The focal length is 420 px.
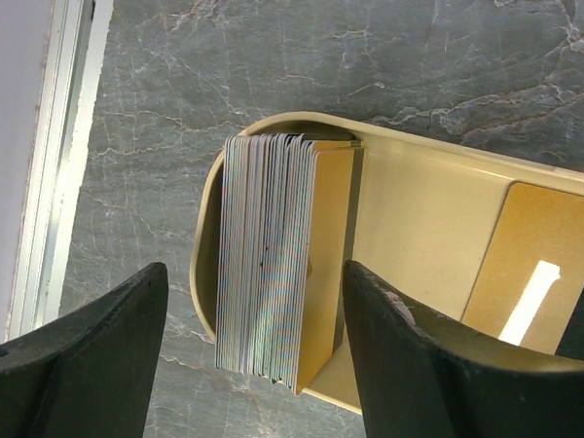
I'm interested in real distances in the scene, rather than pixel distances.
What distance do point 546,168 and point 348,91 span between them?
0.256 feet

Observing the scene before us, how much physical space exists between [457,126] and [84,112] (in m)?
0.182

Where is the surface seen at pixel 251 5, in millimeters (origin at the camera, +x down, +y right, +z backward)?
(-93, -18, -182)

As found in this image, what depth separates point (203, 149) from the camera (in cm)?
20.0

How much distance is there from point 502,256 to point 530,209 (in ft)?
0.067

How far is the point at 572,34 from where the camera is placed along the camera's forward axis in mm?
156

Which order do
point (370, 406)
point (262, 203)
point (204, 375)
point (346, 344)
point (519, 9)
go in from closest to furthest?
1. point (370, 406)
2. point (262, 203)
3. point (519, 9)
4. point (346, 344)
5. point (204, 375)

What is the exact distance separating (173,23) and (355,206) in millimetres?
120

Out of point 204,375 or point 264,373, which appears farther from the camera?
point 204,375

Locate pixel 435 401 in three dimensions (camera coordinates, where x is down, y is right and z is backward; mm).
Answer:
(31, 24, -74)

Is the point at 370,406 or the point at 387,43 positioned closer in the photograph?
the point at 370,406

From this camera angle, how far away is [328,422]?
210mm

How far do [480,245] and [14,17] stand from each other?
0.914 ft

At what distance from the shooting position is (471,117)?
0.555 feet

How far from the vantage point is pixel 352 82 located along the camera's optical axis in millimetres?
177

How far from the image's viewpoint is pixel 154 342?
0.124 meters

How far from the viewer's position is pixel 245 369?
0.487 feet

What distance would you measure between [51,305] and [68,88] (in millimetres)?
132

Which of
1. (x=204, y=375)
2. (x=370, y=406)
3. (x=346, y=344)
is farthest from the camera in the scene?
(x=204, y=375)

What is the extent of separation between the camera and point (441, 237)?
0.577 feet

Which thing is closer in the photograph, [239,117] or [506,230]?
[506,230]

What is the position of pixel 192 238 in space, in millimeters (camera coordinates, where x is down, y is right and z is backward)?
(10, -51, -211)

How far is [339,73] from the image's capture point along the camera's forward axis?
7.01 inches
